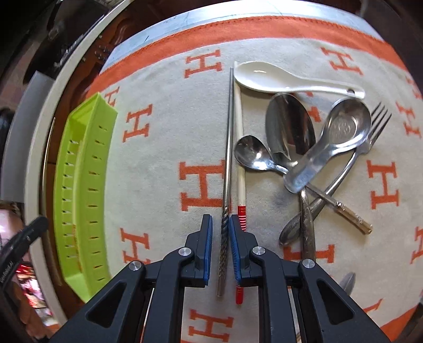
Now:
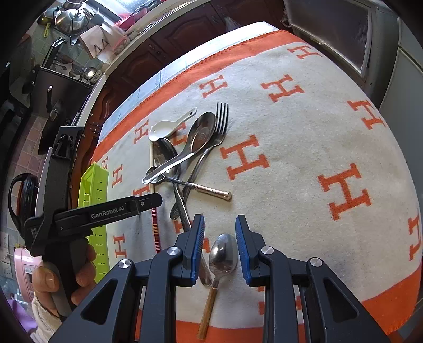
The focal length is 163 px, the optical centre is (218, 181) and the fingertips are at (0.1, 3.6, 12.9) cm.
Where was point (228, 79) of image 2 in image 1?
[361, 67]
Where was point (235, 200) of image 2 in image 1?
[370, 236]
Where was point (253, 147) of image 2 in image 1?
[393, 178]
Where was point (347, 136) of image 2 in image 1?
out of view
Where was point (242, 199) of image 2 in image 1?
[375, 236]
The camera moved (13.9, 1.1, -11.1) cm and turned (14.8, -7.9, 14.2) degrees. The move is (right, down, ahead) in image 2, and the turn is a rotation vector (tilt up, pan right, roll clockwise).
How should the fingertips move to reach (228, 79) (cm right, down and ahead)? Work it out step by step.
In image 1: (361, 67)
Lens distortion: too large to triangulate
Depth by eye ~ 22.6 cm
Right of the camera ~ 1.6 cm
Down from the camera ~ -16.7 cm
Offset = (right, down, depth) - fingertips = (1.6, -16.7, 22.6) - (0.1, 3.6, 12.9) = (1.5, -20.3, 9.7) cm
Between the fingers? no
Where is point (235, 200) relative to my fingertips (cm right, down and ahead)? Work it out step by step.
In image 1: (370, 236)
Lens distortion: too large to triangulate
Depth by eye ~ 16.9 cm
Right of the camera = (x - centre x) * depth / focal length = (235 - 218) * 16.9 / 163 = 1.8 cm
Down from the camera = (y - centre y) * depth / focal length = (200 - 181) * 16.9 / 163 = 2.0 cm
Offset = (right, down, depth) - fingertips = (1.8, 2.0, 16.9) - (0.1, 3.6, 12.9) = (1.7, -1.6, 4.0) cm
Between the fingers? no
